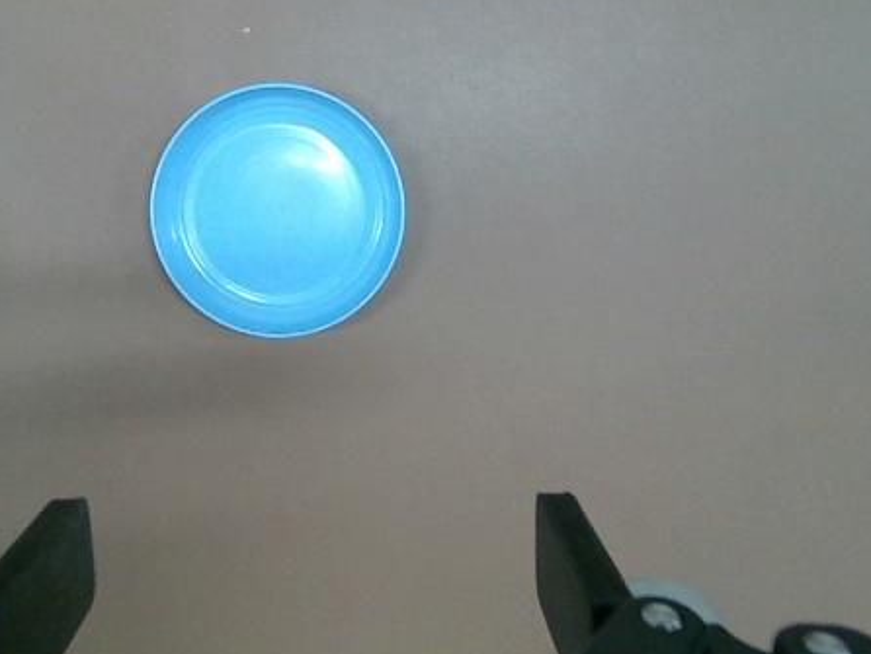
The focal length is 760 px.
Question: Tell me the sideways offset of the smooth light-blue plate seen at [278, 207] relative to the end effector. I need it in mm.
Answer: Left 53 millimetres

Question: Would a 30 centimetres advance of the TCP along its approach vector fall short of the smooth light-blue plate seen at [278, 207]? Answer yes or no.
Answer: Yes

